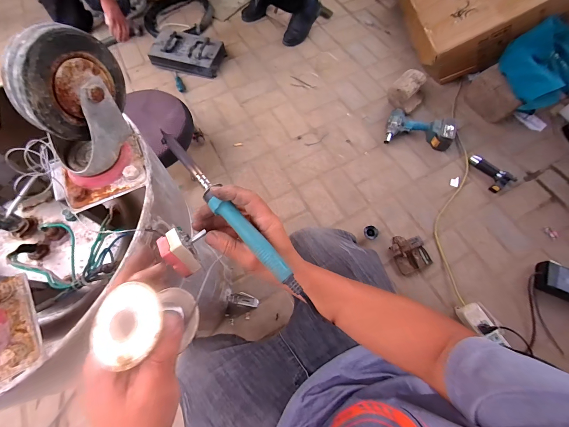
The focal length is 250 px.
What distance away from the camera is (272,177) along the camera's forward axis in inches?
38.22

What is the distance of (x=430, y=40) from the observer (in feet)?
3.146

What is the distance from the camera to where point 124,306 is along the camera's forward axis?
0.573 ft

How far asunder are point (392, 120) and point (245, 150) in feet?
1.883

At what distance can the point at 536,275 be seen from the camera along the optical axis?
2.520ft

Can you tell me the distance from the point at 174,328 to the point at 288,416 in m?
0.355

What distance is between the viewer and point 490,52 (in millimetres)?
907

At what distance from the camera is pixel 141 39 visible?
49.41 inches

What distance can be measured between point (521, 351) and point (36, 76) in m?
1.018

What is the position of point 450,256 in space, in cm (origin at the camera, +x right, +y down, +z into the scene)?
(54.5, 14.1, 82.3)

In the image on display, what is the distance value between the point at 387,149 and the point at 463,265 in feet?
1.559

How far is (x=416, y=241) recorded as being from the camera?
2.695 ft

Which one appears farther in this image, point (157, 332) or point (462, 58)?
point (462, 58)

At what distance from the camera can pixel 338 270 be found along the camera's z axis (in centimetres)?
49.6

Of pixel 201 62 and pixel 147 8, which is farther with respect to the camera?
pixel 147 8

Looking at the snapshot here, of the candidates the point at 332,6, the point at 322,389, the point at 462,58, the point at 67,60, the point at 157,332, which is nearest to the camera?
the point at 157,332

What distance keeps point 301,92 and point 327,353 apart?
1029 millimetres

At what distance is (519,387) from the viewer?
0.746 ft

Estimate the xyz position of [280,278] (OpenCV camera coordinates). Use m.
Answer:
(-0.004, 0.066, 0.252)

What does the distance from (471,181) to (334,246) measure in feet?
2.253

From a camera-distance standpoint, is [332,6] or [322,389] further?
[332,6]

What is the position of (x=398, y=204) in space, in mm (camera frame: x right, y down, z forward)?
(403, -31, 891)

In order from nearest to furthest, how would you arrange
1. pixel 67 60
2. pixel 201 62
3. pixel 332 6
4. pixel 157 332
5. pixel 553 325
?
pixel 157 332, pixel 67 60, pixel 553 325, pixel 201 62, pixel 332 6
